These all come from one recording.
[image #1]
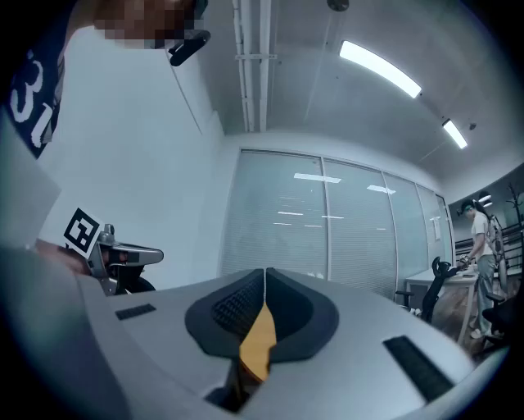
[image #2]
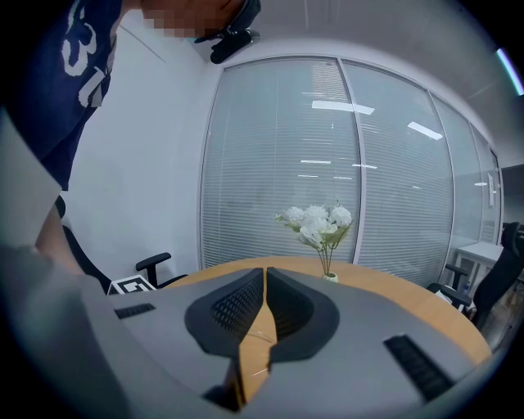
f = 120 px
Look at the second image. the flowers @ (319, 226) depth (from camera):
0.21 meters.
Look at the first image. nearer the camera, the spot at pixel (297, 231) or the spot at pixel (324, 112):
The spot at pixel (297, 231).
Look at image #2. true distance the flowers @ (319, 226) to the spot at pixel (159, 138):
1.02 meters.
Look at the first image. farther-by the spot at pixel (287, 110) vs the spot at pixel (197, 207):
0.63 meters.
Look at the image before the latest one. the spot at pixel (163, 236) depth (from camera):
0.69 meters.
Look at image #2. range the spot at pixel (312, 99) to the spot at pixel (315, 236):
0.94 meters.
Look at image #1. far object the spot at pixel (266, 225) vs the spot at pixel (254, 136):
The spot at pixel (254, 136).
